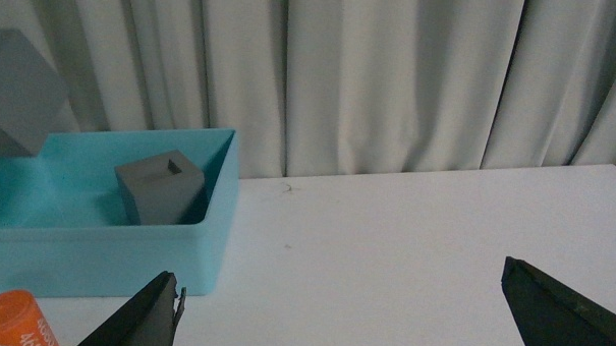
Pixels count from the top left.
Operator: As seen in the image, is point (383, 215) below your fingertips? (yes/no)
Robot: no
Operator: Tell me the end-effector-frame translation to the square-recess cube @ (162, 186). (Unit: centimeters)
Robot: 16.1 to the left / 17.3 down / 33.7 forward
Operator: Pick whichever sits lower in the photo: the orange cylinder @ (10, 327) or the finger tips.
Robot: the orange cylinder @ (10, 327)
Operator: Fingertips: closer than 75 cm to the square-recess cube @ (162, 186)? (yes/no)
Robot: yes
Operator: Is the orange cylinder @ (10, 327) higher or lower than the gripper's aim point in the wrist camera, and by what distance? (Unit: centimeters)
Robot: 18.7 down
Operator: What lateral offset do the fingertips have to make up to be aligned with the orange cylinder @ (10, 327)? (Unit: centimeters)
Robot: 23.0 to the left
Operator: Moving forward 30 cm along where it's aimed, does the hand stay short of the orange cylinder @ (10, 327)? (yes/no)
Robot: no
